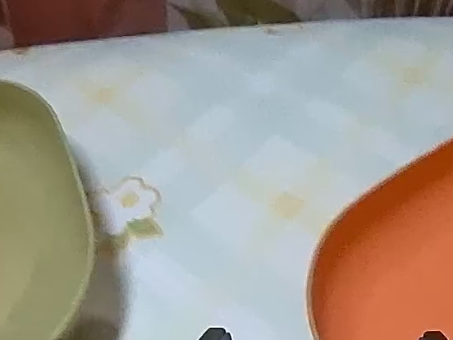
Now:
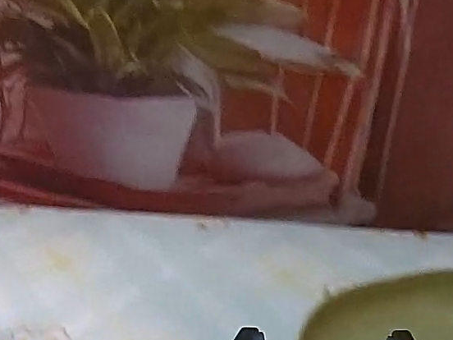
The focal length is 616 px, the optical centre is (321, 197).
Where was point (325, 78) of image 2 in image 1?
out of view
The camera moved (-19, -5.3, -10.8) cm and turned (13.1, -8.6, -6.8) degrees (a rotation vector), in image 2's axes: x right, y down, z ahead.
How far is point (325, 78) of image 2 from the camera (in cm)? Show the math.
Match in image 1: out of view, so can't triangulate
Estimated depth ≈ 43.7 cm
